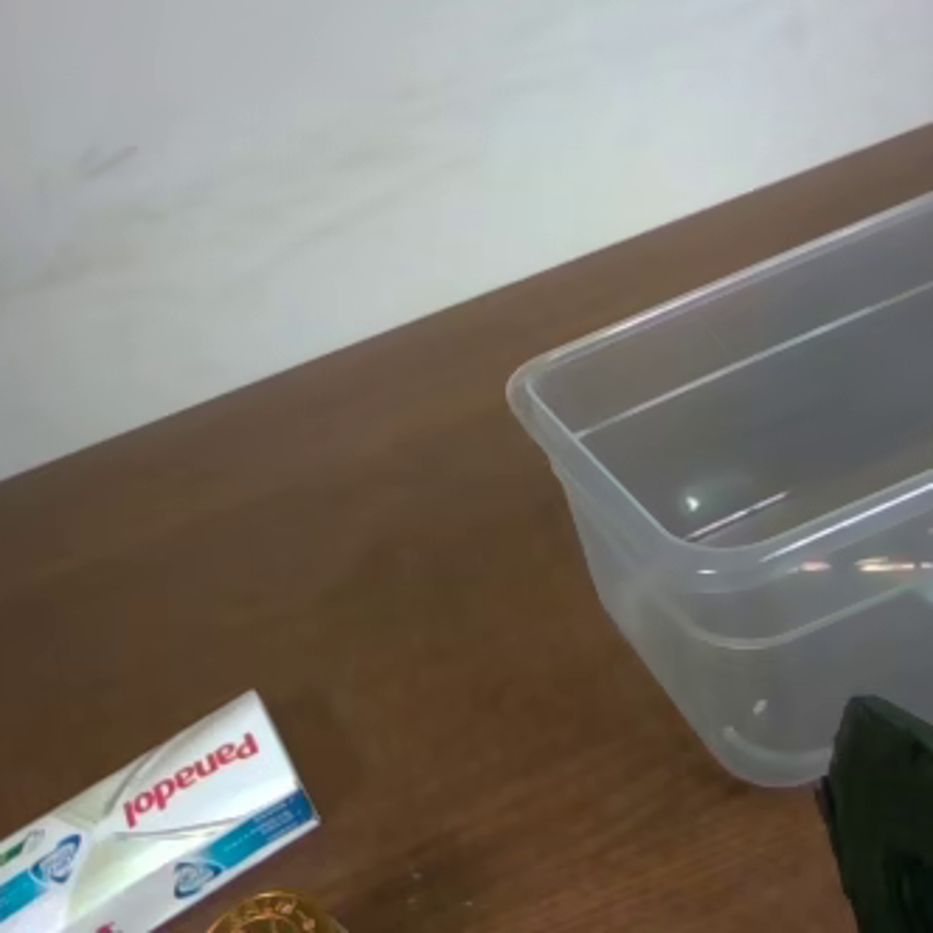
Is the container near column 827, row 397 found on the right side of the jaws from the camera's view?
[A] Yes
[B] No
[A] Yes
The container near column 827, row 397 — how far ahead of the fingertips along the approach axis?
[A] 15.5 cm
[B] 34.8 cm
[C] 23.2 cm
[C] 23.2 cm
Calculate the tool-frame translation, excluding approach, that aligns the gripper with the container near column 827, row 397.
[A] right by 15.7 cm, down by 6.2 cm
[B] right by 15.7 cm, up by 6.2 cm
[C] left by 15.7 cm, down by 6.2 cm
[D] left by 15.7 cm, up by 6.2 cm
[A] right by 15.7 cm, down by 6.2 cm
